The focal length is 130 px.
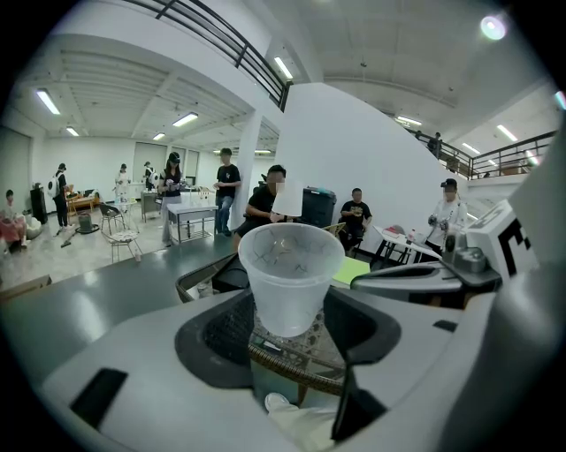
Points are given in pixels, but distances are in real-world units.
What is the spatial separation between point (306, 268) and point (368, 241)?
287.1 cm

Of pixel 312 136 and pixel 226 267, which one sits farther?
pixel 312 136

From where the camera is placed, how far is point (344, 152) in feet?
7.586

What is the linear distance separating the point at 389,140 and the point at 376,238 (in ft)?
6.429

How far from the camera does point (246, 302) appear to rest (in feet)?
0.243

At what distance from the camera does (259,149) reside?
4.568 metres

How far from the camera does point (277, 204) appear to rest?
0.648 meters

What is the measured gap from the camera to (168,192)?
1656 millimetres

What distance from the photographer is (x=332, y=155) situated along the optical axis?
2.416m

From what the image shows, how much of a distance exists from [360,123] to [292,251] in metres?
3.211

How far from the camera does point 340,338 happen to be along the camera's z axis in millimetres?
66

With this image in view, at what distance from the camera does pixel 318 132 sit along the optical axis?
242.1 centimetres

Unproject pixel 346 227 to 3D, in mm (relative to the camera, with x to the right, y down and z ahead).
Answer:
(1069, 28, 2203)

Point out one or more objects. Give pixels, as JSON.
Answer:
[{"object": "clear cup", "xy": [291, 274]}]

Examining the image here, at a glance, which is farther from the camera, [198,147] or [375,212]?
[198,147]

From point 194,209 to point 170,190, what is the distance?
1.820 ft

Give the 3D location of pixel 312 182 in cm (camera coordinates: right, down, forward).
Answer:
(58.1, -90.8, 267.6)

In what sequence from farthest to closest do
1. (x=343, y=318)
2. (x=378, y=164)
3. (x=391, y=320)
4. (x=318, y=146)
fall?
(x=318, y=146)
(x=378, y=164)
(x=343, y=318)
(x=391, y=320)
